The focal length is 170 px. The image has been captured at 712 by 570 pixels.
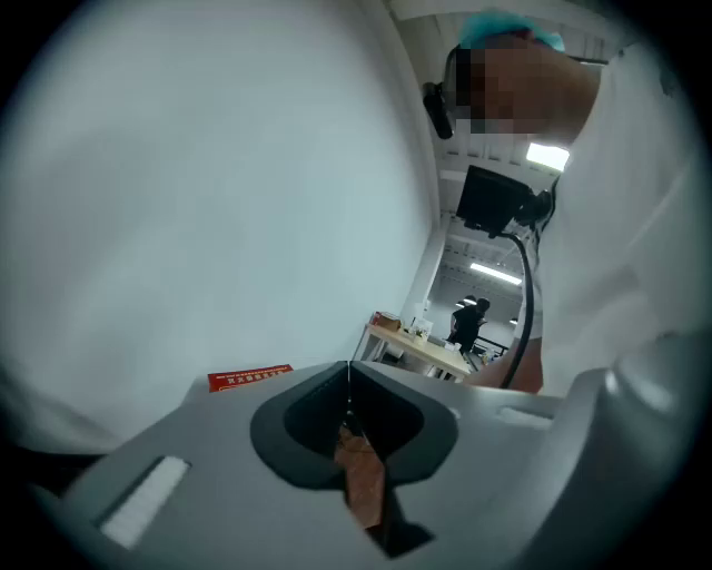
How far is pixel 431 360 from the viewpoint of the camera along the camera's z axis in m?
0.867

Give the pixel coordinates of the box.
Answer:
(248,377)
